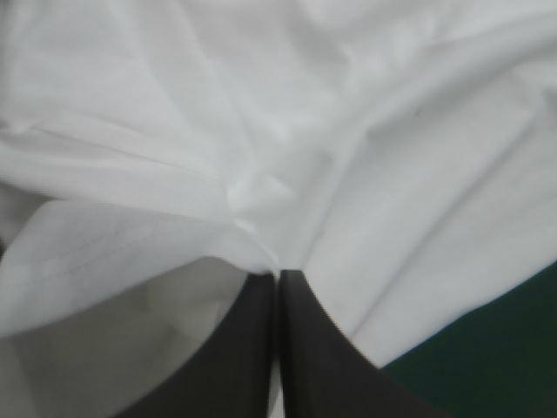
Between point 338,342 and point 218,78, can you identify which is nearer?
point 338,342

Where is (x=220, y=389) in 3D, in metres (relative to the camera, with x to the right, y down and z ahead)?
(-0.008, 0.030, 0.065)

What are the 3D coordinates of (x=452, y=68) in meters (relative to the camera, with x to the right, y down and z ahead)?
(0.096, -0.065, 0.236)

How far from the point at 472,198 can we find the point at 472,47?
0.085 metres

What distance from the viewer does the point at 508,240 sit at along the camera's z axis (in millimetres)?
259

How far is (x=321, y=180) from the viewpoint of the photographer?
223 millimetres

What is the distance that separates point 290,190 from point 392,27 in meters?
0.105

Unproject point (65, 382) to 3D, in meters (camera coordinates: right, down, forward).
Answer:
(-0.090, 0.084, 0.187)

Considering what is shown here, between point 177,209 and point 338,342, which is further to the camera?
point 177,209

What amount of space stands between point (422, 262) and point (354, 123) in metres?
0.089

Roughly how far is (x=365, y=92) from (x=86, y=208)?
150 millimetres

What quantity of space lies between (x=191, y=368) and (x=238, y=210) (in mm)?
143

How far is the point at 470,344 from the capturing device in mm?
249

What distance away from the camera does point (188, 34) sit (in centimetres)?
20.5

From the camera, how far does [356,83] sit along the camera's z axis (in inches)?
9.09

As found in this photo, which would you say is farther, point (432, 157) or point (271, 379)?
point (432, 157)

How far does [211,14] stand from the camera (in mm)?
207

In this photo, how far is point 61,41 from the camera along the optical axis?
0.624 feet

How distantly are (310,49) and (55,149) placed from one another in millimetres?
130

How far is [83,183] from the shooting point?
0.188 metres

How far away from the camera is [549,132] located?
26.5 cm
